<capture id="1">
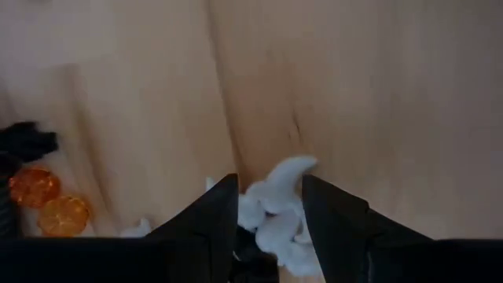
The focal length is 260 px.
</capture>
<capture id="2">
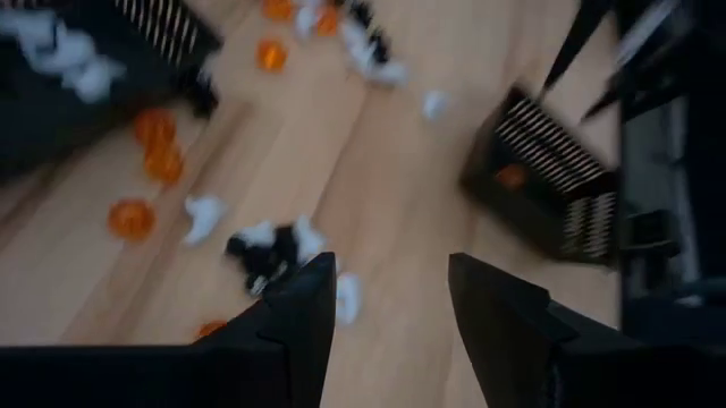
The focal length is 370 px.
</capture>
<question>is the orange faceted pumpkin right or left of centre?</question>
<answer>left</answer>
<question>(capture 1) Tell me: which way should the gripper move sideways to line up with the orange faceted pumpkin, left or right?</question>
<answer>left</answer>
